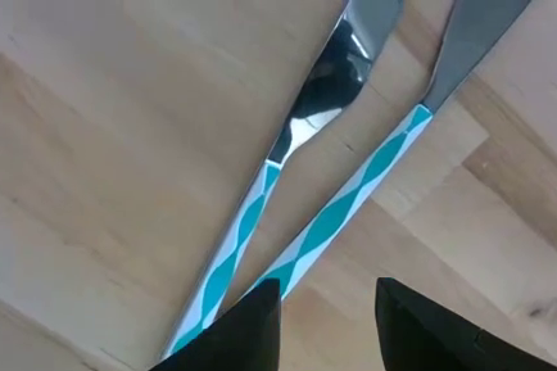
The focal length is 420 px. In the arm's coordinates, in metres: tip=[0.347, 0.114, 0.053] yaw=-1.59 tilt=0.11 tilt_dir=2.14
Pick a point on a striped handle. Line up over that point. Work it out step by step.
Striped handle: pixel (216, 280)
Spot straight below the gripper: (336, 231)
Gap right in the image ~ -0.045 m
Gap up in the image ~ -0.021 m
Image right, in the arm's axes = (cos(yaw), sin(yaw)) = (cos(-1.59), sin(-1.59)) = (-0.019, -1.000)
Image up, in the arm's axes = (-sin(yaw), cos(yaw)) = (1.000, -0.019)
Move = gap right * image right + gap up * image up = -0.045 * (-0.019, -1.000) + (-0.021) * (1.000, -0.019) = (-0.020, 0.045) m
Target = tip + move = (0.347, 0.114) + (-0.020, 0.045) = (0.327, 0.159) m
Distance to move = sqrt((-0.020)**2 + 0.045**2) = 0.049 m
Already lined up (within 0.02 m)? 0.049 >= 0.02, so no
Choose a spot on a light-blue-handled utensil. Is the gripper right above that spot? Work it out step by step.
Light-blue-handled utensil: pixel (339, 75)
Spot straight below the gripper: (336, 231)
Gap right in the image ~ -0.001 m
Gap up in the image ~ 0.052 m
Image right, in the arm's axes = (cos(yaw), sin(yaw)) = (cos(-1.59), sin(-1.59)) = (-0.019, -1.000)
Image up, in the arm's axes = (-sin(yaw), cos(yaw)) = (1.000, -0.019)
Move = gap right * image right + gap up * image up = -0.001 * (-0.019, -1.000) + 0.052 * (1.000, -0.019) = (0.052, 0.000) m
Target = tip + move = (0.347, 0.114) + (0.052, 0.000) = (0.399, 0.114) m
Distance to move = sqrt(0.052**2 + 0.000**2) = 0.052 m
Lined up (within 0.02 m)? 0.052 >= 0.02, so no
